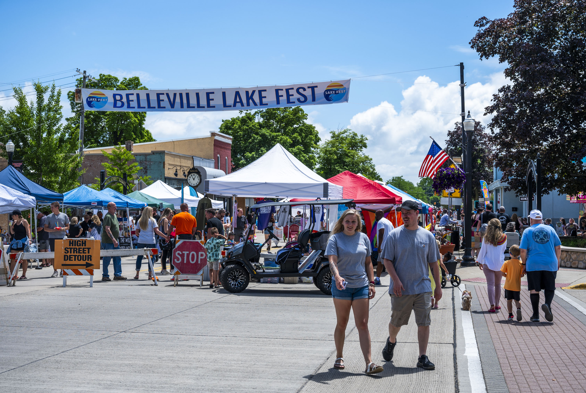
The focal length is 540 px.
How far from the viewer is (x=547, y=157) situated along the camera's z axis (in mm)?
21547

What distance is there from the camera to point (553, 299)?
441 inches

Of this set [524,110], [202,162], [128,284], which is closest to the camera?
[128,284]

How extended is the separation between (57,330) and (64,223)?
9.95m

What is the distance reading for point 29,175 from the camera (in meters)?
28.2

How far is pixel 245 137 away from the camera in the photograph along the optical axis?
193ft

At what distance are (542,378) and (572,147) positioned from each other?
1799 cm

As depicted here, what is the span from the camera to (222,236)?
13.6m

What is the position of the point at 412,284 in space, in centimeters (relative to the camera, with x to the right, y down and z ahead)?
(125, 92, 567)

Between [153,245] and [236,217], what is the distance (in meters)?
4.63

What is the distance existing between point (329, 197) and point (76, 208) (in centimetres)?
1498

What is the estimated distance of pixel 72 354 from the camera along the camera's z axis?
6352 mm

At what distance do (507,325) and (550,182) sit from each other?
1630 cm

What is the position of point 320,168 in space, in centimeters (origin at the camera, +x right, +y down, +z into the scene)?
(322, -332, 6388)

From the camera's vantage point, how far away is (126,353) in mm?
6406

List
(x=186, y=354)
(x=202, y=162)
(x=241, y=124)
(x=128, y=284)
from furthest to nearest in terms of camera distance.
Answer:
(x=241, y=124) > (x=202, y=162) > (x=128, y=284) > (x=186, y=354)

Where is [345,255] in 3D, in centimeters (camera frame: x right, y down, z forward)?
(54, 61, 566)

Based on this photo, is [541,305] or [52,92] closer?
[541,305]

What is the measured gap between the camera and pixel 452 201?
34.8 metres

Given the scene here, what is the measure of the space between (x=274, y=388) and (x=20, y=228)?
11524 millimetres

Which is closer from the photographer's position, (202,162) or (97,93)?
(97,93)

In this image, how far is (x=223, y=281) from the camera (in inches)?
465

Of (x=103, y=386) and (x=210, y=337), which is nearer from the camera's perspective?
(x=103, y=386)
